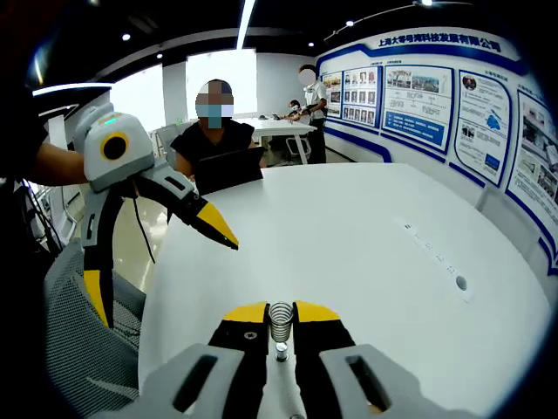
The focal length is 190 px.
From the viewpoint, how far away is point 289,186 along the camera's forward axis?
1.924ft

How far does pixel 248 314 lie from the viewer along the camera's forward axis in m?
0.09

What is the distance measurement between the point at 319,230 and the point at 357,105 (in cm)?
328.5

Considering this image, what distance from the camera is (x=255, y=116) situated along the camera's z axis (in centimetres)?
398.3

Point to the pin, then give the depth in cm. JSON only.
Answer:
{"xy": [281, 352], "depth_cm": 14.9}

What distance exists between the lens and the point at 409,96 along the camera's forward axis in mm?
1574

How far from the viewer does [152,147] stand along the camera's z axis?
0.14m

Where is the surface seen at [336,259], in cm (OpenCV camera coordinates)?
(10.1, 8.1, 32.4)

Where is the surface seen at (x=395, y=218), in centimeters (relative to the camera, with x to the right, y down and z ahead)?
(30.7, 0.7, 43.3)

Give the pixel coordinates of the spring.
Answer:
(279,322)

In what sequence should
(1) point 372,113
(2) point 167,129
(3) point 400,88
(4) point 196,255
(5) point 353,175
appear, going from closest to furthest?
(4) point 196,255 < (5) point 353,175 < (3) point 400,88 < (2) point 167,129 < (1) point 372,113

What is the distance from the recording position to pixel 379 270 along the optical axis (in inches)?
11.63

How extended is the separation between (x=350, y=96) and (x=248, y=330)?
379.2cm

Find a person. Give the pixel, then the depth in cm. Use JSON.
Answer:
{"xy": [219, 140], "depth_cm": 78.9}

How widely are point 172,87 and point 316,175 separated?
15.277 ft

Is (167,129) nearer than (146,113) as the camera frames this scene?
Yes

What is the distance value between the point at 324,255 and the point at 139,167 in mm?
322

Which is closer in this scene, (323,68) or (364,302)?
(364,302)

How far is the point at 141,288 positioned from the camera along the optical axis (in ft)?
3.42

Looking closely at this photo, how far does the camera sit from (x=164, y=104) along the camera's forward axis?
3167 millimetres
